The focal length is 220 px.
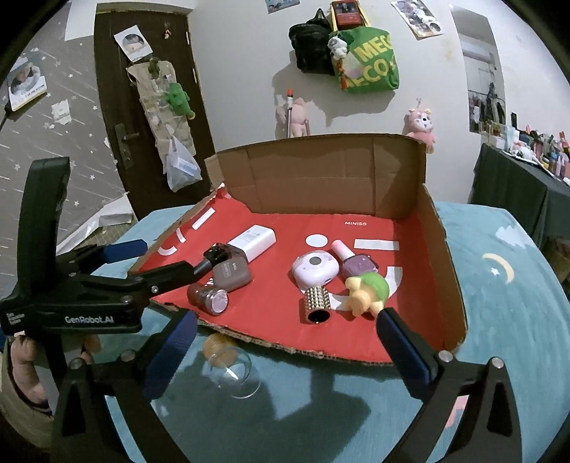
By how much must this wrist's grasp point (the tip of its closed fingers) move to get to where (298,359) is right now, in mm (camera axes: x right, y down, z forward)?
(10, 65, 51)

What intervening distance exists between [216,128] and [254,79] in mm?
474

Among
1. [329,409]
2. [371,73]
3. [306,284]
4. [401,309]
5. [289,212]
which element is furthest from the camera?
[371,73]

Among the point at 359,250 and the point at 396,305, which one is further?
the point at 359,250

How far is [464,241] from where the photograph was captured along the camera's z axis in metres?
0.256

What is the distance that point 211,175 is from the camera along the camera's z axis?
37.1cm

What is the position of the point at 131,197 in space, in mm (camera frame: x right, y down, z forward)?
(-796, -255, 905)

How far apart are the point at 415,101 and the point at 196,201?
151.3cm

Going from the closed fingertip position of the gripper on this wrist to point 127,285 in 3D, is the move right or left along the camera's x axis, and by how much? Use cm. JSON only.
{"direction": "left", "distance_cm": 9.4}

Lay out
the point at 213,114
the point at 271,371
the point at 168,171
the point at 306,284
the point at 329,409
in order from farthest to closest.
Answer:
the point at 213,114 → the point at 168,171 → the point at 306,284 → the point at 271,371 → the point at 329,409

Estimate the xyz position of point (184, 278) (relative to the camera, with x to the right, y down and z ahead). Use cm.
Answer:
(-7.3, 2.3, 14.5)

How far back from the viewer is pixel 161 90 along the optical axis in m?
0.871

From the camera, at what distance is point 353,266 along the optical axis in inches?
9.18

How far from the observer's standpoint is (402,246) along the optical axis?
0.271 meters

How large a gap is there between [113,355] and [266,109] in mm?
1424

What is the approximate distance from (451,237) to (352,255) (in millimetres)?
181

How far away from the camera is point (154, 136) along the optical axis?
3.120 ft

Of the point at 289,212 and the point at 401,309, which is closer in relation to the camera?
the point at 401,309

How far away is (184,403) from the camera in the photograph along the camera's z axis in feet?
0.490

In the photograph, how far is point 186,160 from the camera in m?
1.096

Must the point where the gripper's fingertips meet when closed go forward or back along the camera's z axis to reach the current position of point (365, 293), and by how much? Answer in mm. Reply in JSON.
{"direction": "forward", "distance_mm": 55}

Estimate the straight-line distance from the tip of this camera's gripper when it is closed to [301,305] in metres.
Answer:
0.102

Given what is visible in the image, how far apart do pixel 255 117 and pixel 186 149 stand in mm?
493

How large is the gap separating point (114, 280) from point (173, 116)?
4.399ft

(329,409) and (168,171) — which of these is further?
(168,171)

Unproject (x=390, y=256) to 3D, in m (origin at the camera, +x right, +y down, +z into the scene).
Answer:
(0.137, 0.012, 0.262)

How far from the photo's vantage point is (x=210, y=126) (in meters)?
1.374
